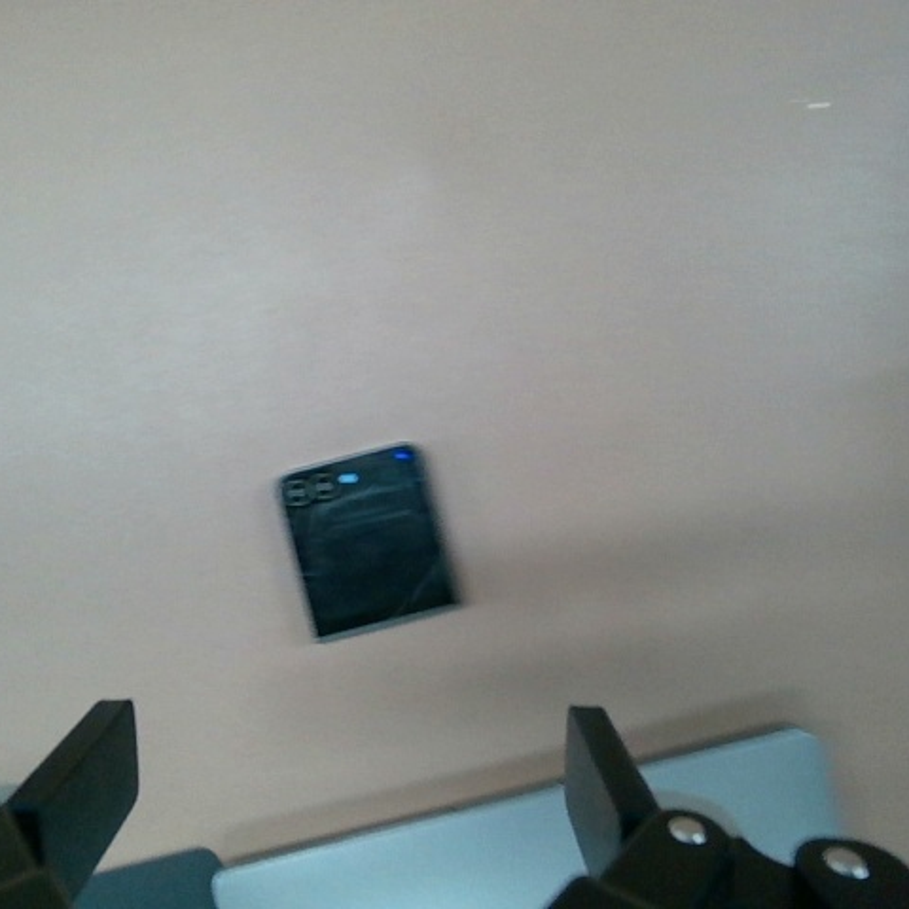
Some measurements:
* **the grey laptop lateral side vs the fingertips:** Right.
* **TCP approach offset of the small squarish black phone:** 0.19 m.
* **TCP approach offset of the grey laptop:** 0.17 m.
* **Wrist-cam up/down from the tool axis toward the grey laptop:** Down.
